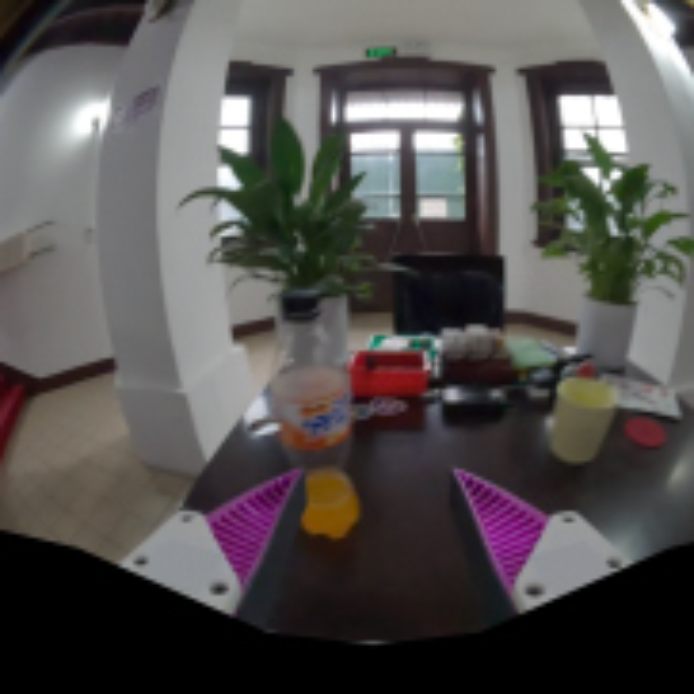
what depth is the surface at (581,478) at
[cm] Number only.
24.0

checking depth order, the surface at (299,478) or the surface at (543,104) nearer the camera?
surface at (299,478)

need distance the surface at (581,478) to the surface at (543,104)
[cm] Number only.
407.9

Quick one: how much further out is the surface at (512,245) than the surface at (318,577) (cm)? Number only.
294.7

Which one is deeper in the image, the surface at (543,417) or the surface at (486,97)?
surface at (486,97)

